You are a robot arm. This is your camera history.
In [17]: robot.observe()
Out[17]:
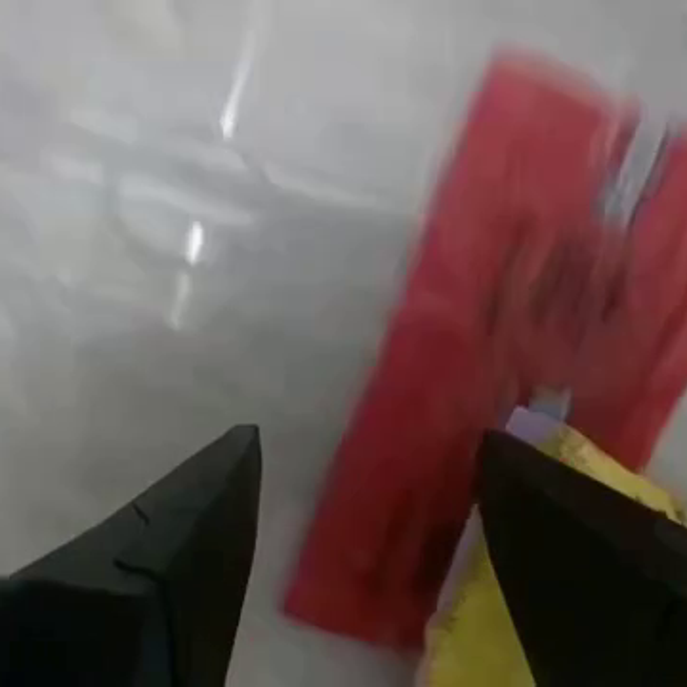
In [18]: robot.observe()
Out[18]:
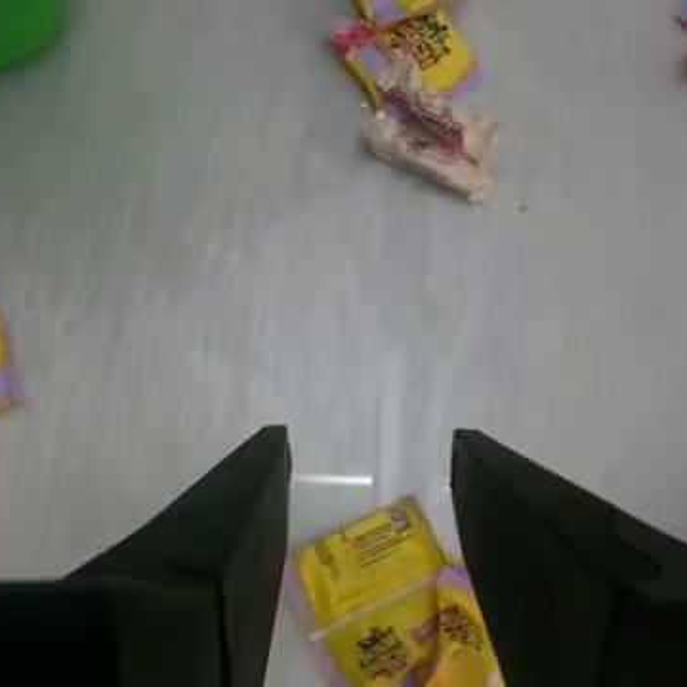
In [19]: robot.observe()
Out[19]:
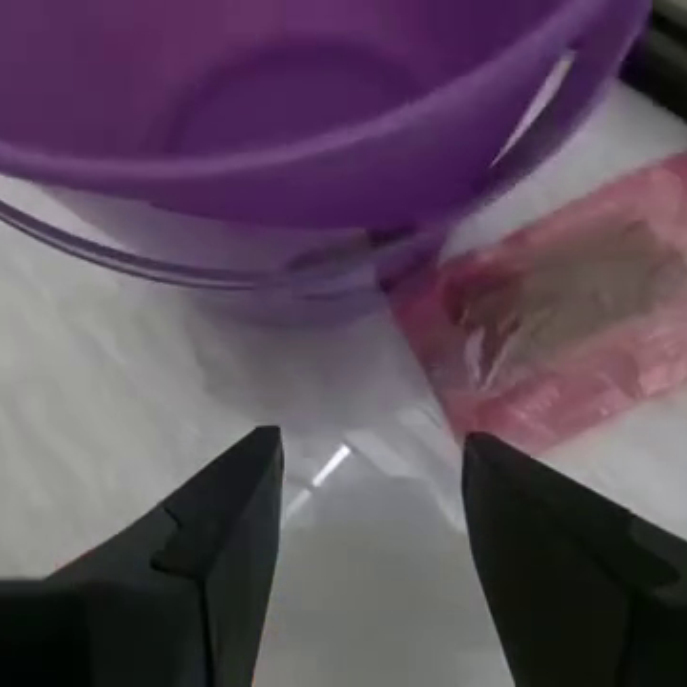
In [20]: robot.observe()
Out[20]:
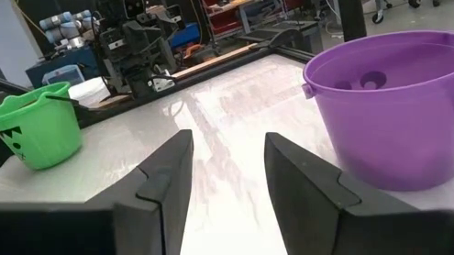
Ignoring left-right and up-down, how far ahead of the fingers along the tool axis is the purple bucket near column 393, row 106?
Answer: about 12.0 centimetres
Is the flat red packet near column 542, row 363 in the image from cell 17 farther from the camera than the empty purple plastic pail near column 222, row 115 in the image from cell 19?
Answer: no
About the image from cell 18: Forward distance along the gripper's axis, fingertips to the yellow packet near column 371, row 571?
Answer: about 15.3 centimetres
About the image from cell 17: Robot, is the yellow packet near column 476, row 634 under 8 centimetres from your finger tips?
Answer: yes
